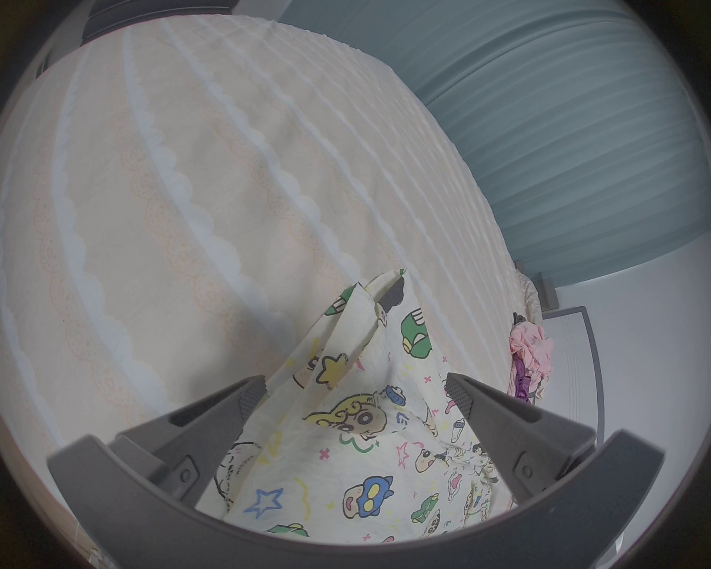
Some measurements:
Q1. Distance of the point at [510, 183] from the lens (m)? Round it. Tell me briefly.
A1. Looks like 0.95 m.

Q2. At what distance from the camera does the point at [228, 213] appear (m)? Round it. Tell me briefly.
A2. Estimated at 0.11 m.

Q3. Please determine whether the point at [302, 279] is closer to the camera than the point at [521, 310].
A3. Yes.

Q4. Along the viewing direction, how far away is the point at [179, 294] (m)? Round it. Answer in a sentence.
A4. The depth is 0.08 m.

Q5. Can you tell how far the point at [276, 341] is from the camera (m)? Round it. Tell me briefly.
A5. 0.11 m.

Q6. In this picture, how far from the camera is the point at [458, 183] (m)? Round it. Tell me briefly.
A6. Somewhere near 0.52 m.

Q7. How far apart, point to point, are the point at [458, 183] and the point at [521, 310] (m)? Round it. Tell me briefly.
A7. About 0.71 m.

